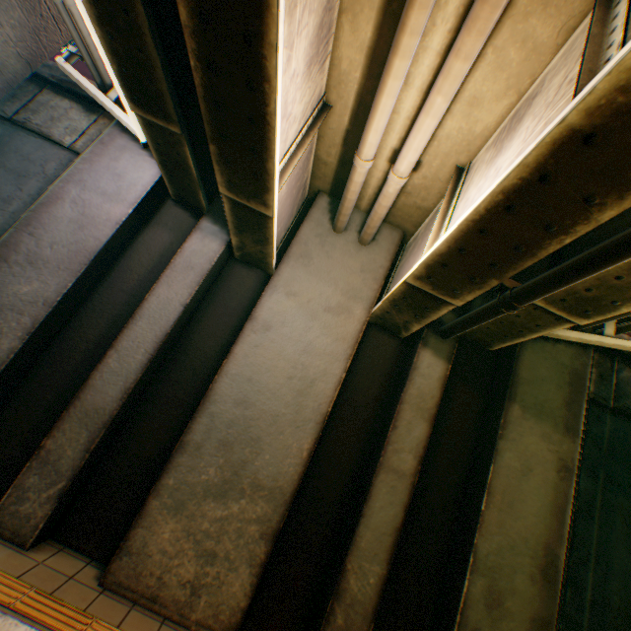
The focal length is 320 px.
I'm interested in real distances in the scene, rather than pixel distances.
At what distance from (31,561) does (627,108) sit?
5.77 meters

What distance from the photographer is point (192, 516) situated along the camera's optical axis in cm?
360

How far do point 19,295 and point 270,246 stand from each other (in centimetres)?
328

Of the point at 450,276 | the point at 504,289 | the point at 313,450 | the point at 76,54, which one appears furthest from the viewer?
the point at 76,54

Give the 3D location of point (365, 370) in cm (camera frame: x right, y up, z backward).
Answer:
(75, -82, -475)

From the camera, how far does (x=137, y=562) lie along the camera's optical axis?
11.2 ft

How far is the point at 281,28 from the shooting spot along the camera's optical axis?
1841 mm

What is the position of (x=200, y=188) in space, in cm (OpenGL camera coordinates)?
(-166, 183, -456)

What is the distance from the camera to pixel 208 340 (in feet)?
15.0

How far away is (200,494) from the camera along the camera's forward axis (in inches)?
145

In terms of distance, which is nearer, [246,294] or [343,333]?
[343,333]

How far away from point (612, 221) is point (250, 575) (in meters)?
5.32

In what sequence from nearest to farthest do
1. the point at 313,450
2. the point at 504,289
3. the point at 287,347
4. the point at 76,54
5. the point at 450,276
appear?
1. the point at 450,276
2. the point at 504,289
3. the point at 313,450
4. the point at 287,347
5. the point at 76,54

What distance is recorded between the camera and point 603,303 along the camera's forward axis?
3182mm

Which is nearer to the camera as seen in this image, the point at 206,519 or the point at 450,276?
the point at 450,276

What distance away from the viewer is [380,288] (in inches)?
189

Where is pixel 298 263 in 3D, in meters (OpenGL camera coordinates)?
(-0.26, 0.78, -4.75)

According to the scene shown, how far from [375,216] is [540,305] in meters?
2.26

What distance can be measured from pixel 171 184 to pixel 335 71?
2870 mm

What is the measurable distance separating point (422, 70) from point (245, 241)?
108 inches

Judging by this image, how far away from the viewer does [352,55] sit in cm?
323

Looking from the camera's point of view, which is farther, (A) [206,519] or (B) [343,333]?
(B) [343,333]

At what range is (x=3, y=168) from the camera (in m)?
5.47
